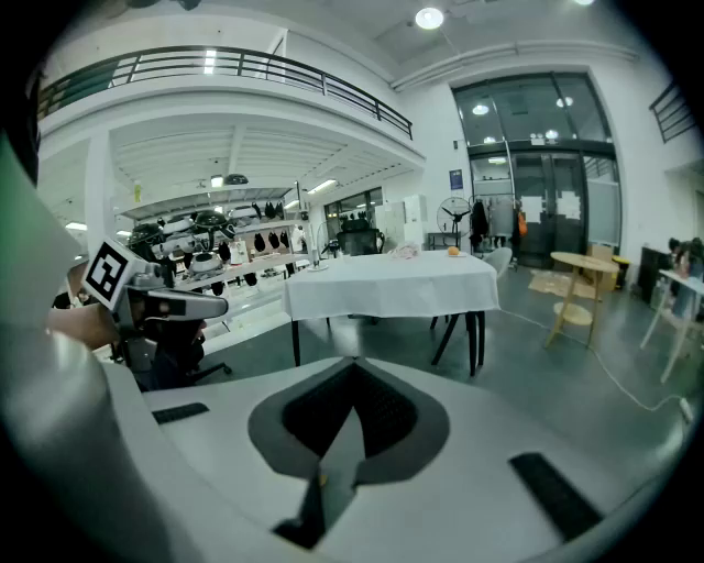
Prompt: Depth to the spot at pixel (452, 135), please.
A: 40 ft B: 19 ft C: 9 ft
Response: C

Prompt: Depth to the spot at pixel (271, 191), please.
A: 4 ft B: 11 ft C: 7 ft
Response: C

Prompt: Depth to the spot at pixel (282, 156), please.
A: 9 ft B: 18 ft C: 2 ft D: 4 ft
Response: A

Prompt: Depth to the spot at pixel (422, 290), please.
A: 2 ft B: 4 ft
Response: A

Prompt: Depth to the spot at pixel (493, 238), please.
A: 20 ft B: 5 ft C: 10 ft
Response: C

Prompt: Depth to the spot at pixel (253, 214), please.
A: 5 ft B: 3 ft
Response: A

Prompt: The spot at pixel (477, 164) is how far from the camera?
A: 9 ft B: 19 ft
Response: A

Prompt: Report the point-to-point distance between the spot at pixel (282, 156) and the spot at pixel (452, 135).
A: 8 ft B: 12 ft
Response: B

